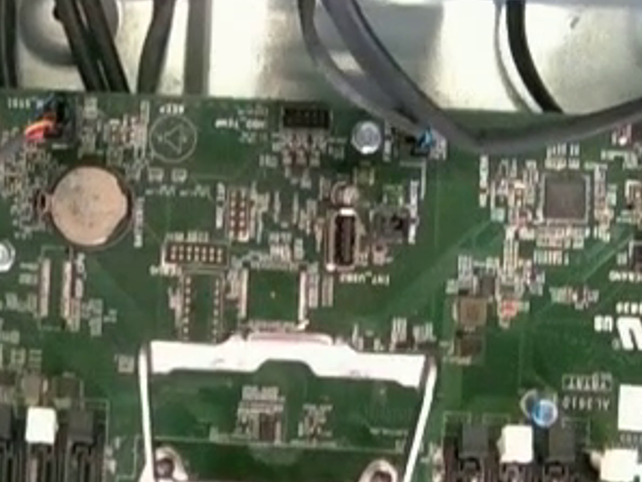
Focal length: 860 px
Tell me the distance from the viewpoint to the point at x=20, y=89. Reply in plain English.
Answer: Estimated at 21.9 cm.
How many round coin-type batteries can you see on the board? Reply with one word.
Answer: One
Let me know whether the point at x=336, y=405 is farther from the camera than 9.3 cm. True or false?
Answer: true
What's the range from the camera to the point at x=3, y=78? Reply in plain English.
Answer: It's 23.0 cm away.
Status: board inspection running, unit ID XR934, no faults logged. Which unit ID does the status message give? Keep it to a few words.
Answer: Unit ID XR934
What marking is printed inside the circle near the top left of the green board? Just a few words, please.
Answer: A triangle symbol
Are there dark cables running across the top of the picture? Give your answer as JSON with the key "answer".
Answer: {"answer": "yes"}
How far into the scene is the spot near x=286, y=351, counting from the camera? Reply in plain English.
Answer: Somewhere near 22.1 cm.
